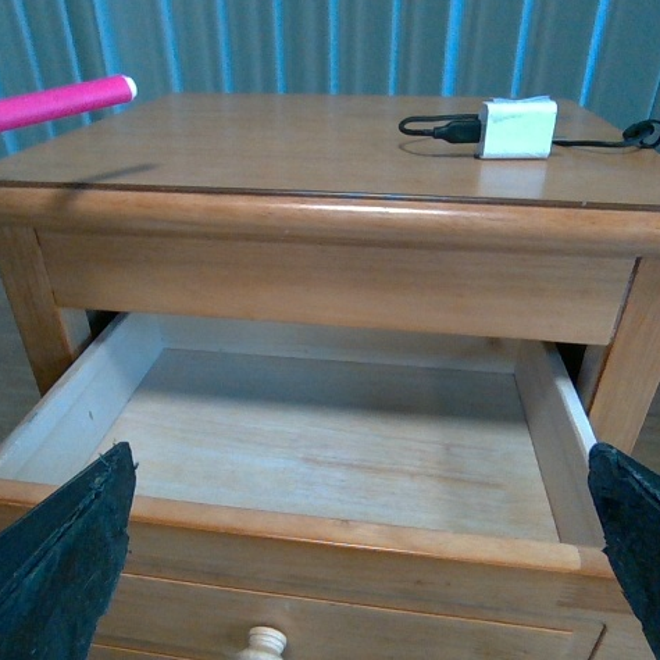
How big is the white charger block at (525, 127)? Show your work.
True size ≈ 4.6 cm
Edges: (482, 127), (553, 127)
Size in pixels = 553 - 482 = 71 px
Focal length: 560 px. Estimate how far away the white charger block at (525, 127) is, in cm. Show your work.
Distance = focal length · true size / size in pixels = 560 · 4.6 / 71 = 36.3 cm
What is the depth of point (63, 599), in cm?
7.6
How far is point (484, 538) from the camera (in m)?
0.224
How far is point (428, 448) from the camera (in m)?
0.416
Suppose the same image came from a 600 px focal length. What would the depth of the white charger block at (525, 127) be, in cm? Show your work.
Distance = focal length · true size / size in pixels = 600 · 4.6 / 71 = 38.9 cm
